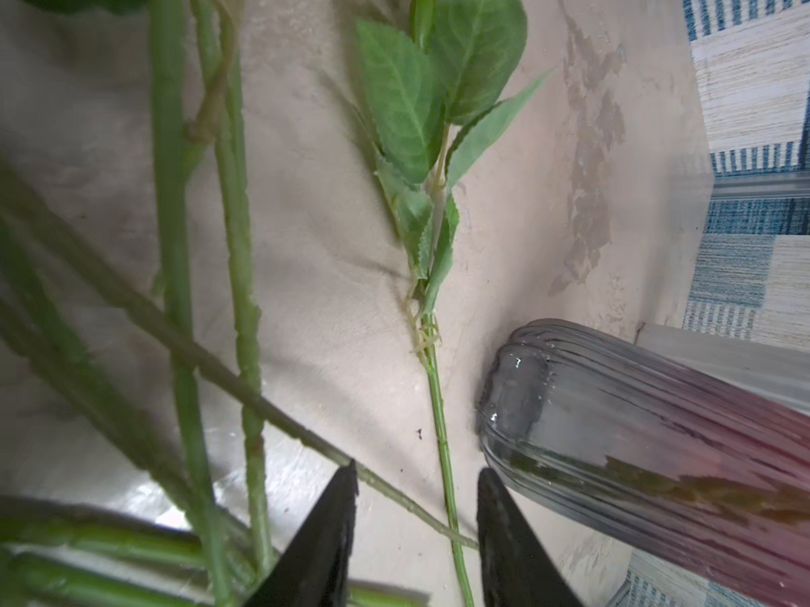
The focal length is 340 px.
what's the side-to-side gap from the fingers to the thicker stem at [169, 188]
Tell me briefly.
From here, 0.064 metres to the left.
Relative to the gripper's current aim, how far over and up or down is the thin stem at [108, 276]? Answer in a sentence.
Shift it 0.076 metres to the left and 0.053 metres up.
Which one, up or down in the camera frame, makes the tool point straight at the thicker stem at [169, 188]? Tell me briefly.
Up.
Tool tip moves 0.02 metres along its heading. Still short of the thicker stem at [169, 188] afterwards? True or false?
true
